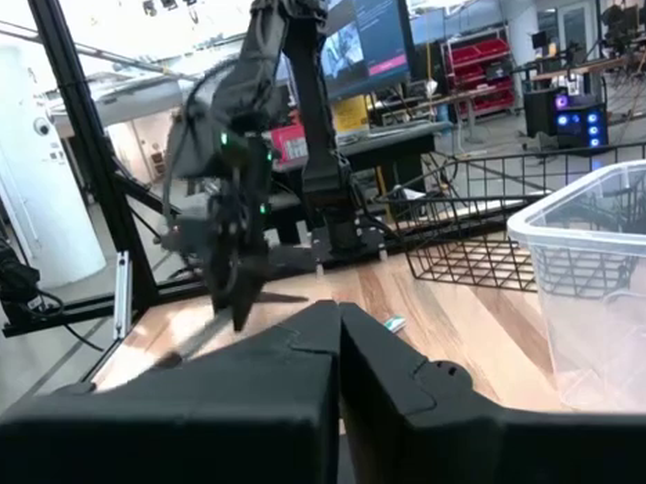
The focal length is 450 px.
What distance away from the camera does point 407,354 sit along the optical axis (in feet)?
0.253

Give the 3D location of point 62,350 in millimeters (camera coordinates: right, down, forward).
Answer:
(-1771, 739, 2920)

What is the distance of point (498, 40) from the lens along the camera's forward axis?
5290 millimetres

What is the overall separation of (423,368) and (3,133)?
4.794 metres

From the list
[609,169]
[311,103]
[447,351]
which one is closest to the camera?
[609,169]

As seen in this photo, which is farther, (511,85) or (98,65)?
(511,85)

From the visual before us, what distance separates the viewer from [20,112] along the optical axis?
12.668 feet

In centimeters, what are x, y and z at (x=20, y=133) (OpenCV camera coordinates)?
(-275.3, -98.7, 387.9)

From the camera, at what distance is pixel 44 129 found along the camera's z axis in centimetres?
406.8

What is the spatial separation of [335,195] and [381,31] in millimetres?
484

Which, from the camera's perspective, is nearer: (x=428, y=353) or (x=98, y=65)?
(x=428, y=353)

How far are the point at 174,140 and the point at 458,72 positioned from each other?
557.5cm

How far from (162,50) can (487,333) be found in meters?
5.161

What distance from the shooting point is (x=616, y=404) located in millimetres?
330

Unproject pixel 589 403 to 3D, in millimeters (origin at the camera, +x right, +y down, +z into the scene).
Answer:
(199, 121, 347)

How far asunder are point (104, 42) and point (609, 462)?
18.047ft

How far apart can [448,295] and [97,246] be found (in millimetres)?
4742

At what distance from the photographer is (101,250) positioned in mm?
4636

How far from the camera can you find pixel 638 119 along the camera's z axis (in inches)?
190.40

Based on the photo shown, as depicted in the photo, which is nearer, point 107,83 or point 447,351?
point 447,351

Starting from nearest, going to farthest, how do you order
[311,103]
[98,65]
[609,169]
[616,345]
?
[616,345]
[609,169]
[311,103]
[98,65]

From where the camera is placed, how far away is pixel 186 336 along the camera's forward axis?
24.76 inches

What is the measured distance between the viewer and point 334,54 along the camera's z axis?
3.948 feet
